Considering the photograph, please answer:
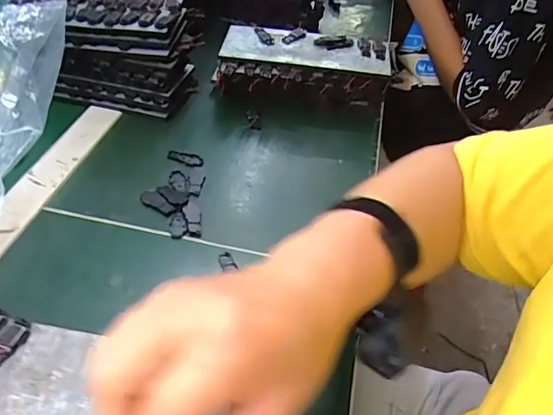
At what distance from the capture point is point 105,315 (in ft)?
1.180

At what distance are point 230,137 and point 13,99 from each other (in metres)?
0.219

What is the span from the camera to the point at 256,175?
18.95 inches

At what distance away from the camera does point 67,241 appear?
41.0cm

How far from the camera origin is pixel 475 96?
0.749 m

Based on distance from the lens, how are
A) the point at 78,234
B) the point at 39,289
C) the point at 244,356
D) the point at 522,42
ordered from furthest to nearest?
the point at 522,42 → the point at 78,234 → the point at 39,289 → the point at 244,356

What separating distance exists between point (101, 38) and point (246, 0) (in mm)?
253

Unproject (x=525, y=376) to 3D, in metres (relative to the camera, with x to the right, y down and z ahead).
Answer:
(0.132, 0.089, 0.251)

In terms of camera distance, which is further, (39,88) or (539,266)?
(39,88)

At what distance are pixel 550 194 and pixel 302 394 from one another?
0.185 meters

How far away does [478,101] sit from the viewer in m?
0.752

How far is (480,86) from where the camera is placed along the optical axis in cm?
73.5

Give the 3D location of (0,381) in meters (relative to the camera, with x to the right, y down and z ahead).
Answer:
(-0.156, 0.098, 0.266)

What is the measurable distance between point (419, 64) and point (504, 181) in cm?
62.5

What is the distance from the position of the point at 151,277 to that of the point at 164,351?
21.0cm

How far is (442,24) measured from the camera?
804 mm

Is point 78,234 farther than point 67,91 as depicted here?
No

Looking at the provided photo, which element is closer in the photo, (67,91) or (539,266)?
(539,266)

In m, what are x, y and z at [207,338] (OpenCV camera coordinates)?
(-0.026, 0.049, 0.176)

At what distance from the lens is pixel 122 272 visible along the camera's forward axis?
0.385 meters

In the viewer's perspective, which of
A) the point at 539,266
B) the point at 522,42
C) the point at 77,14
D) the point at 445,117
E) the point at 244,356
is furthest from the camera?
the point at 445,117

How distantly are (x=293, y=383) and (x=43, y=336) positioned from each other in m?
0.177

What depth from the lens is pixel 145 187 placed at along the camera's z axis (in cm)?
45.9
